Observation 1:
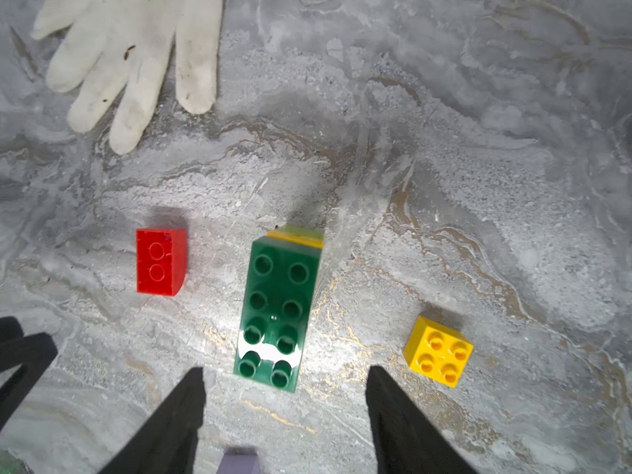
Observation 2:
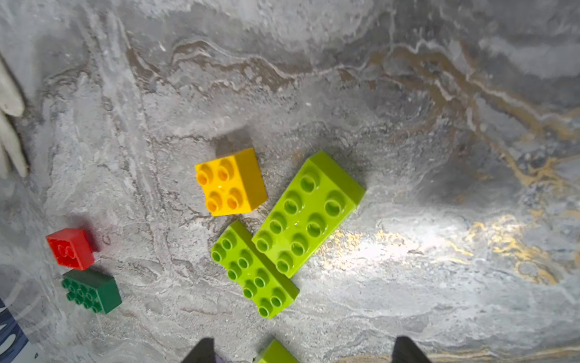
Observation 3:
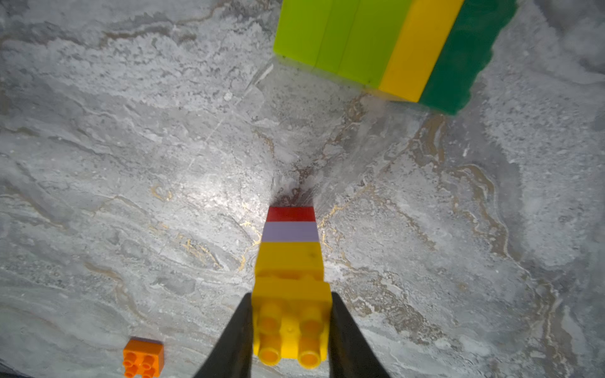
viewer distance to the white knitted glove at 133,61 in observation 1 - 20.0cm.
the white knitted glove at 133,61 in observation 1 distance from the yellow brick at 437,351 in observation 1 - 31.1cm.
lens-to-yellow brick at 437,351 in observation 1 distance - 19.3cm.
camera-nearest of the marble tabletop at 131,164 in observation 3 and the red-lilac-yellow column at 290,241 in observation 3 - The red-lilac-yellow column.
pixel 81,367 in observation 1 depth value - 22.7cm.
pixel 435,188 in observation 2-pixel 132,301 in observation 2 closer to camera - Pixel 435,188 in observation 2.
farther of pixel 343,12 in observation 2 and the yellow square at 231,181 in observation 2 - The yellow square at 231,181 in observation 2.
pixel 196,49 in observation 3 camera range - 11.6cm.
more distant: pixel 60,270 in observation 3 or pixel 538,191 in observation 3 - Pixel 60,270 in observation 3.
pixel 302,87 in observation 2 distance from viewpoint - 14.7cm.
